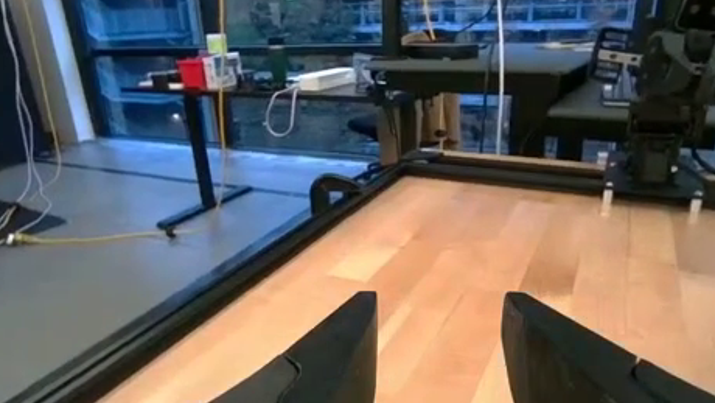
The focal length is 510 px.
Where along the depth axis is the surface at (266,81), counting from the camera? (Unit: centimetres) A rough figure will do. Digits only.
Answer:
250
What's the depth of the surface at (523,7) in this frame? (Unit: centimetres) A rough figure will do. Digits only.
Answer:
307
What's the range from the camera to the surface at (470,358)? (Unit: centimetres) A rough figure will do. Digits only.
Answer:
37
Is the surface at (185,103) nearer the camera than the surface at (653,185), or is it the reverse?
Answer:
surface at (653,185)
